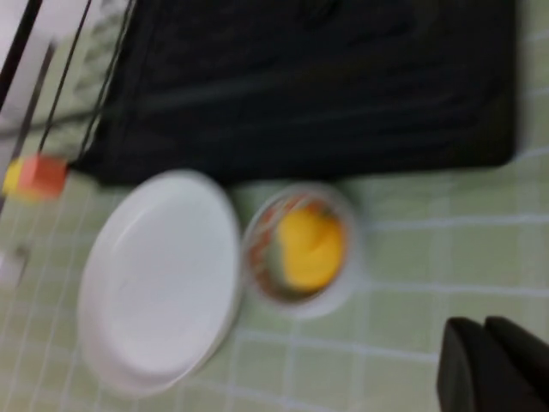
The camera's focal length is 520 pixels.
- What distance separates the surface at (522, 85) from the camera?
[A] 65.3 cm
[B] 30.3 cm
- [B]
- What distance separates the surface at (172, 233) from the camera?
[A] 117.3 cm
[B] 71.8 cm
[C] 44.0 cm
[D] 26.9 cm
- [C]
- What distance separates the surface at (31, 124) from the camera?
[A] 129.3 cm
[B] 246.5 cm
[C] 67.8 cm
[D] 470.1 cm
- [C]
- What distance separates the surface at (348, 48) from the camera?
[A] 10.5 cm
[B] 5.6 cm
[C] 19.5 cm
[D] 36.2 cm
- [D]
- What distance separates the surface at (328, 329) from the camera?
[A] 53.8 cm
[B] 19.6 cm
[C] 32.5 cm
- [C]
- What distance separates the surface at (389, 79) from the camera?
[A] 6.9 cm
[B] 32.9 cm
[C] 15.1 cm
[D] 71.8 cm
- [B]
